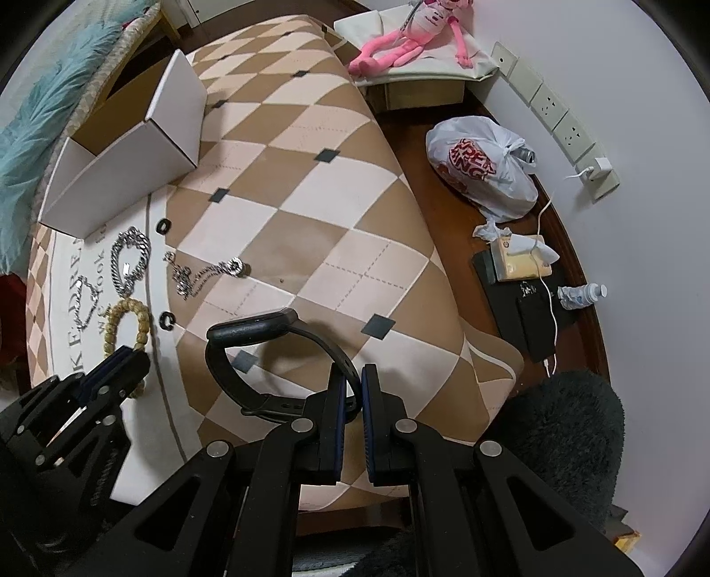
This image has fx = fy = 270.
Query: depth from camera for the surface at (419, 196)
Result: About 61.4 cm
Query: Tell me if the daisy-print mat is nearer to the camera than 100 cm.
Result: No daisy-print mat in this image
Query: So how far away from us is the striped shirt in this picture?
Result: Can't see any striped shirt
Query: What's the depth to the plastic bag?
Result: About 44.0 cm
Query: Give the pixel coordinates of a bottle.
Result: (581, 294)
